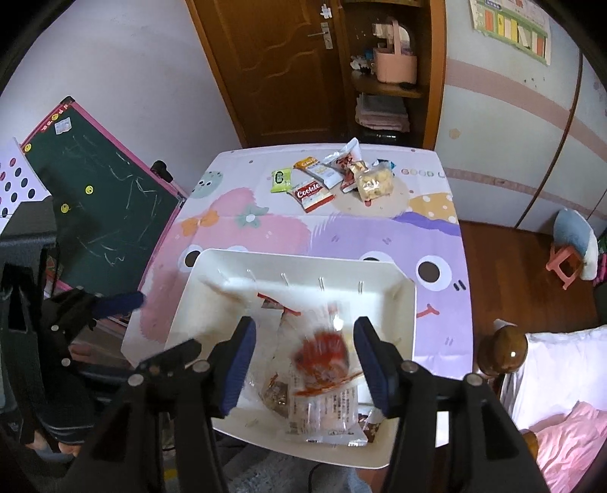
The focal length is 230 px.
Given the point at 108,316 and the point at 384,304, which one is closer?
the point at 108,316

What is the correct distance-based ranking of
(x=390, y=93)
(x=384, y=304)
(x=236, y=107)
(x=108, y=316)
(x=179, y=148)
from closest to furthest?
(x=108, y=316) → (x=384, y=304) → (x=390, y=93) → (x=179, y=148) → (x=236, y=107)

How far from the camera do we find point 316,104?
128.2 cm

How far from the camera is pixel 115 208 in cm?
54.3

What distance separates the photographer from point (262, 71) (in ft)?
3.596

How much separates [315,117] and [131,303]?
160.4 centimetres

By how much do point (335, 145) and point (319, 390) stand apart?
56.6cm

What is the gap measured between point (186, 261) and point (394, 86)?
988mm

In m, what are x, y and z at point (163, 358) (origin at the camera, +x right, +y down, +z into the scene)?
(-0.086, 0.060, 0.115)

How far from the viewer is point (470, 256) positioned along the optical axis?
1011 mm

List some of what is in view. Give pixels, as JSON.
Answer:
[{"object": "red label", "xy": [323, 356]}, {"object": "clear printed packet", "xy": [325, 413]}]

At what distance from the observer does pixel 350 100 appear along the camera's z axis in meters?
1.186

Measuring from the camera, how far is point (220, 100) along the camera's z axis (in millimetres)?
1258

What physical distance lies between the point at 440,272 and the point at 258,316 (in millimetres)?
295

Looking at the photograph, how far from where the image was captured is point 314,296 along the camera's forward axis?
35.5 centimetres

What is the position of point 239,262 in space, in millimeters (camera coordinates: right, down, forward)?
(-98, 3, 348)

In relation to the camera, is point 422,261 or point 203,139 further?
point 203,139

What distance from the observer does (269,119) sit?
1.433 meters
